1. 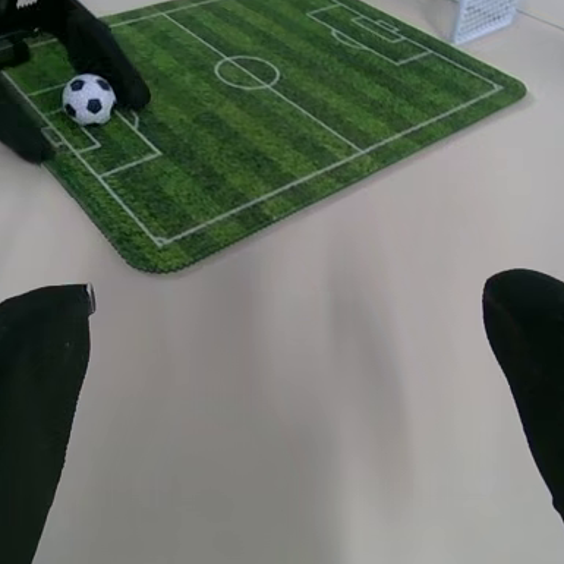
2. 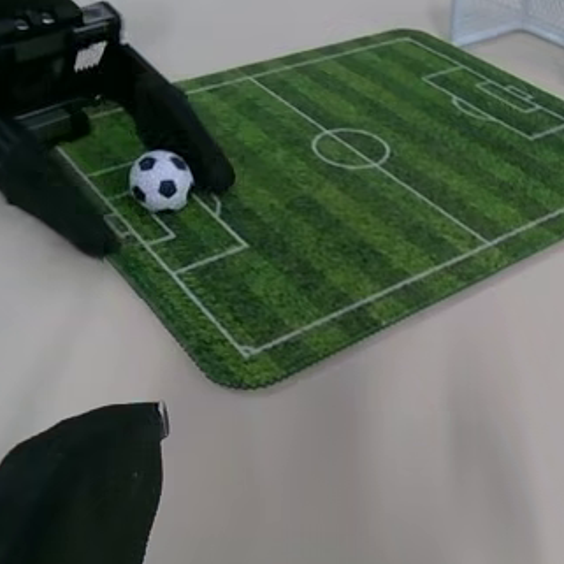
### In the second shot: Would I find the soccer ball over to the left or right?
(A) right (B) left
B

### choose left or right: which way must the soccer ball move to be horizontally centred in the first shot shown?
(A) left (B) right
B

